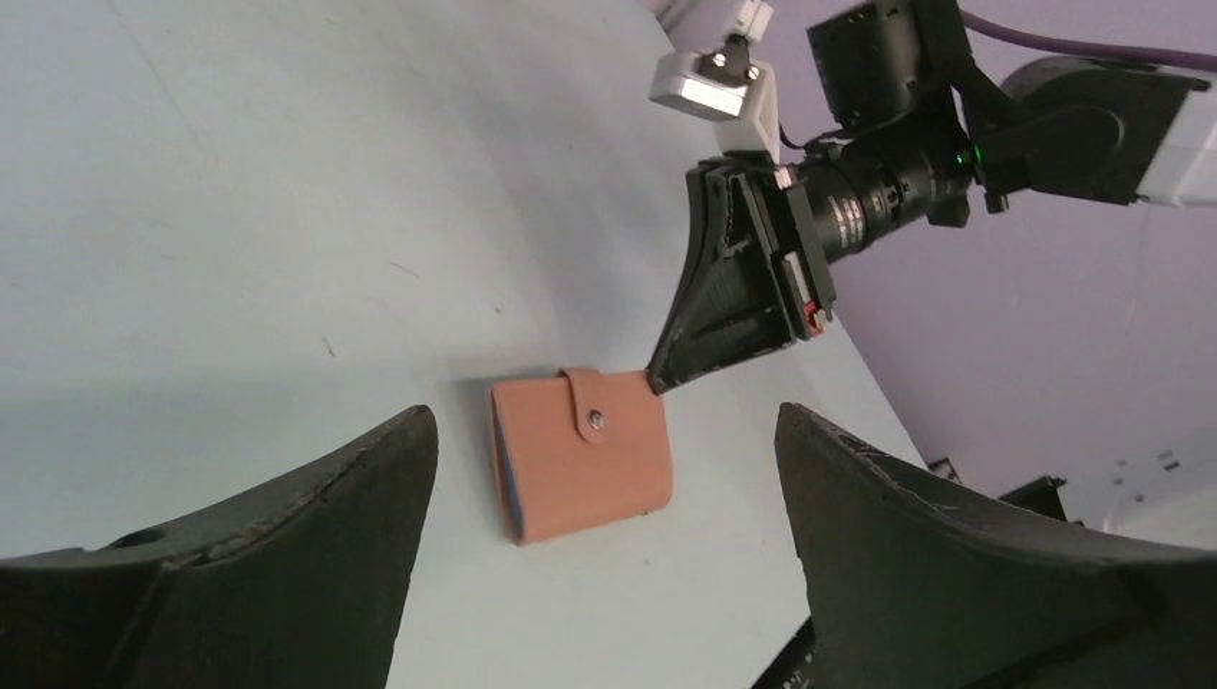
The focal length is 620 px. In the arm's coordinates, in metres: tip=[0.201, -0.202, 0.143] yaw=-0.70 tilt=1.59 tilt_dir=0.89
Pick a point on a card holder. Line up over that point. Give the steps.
Card holder: at (580, 422)
Spot straight below the gripper: (365, 577)
Offset right in the image ≈ 0.078 m
Offset up in the image ≈ 0.091 m
Image right, in the arm's axes = (cos(yaw), sin(yaw)) = (cos(-0.70), sin(-0.70)) = (0.765, -0.644)
Image up, in the arm's axes = (-sin(yaw), cos(yaw)) = (0.644, 0.765)
Move = offset right * image right + offset up * image up = 0.078 * (0.765, -0.644) + 0.091 * (0.644, 0.765) = (0.118, 0.019) m
New position = tip + move = (0.201, -0.202) + (0.118, 0.019) = (0.319, -0.183) m
Length of the move = sqrt(0.118^2 + 0.019^2) = 0.120 m
Lined up before moving (within 0.02 m)? 0.120 >= 0.02, so no
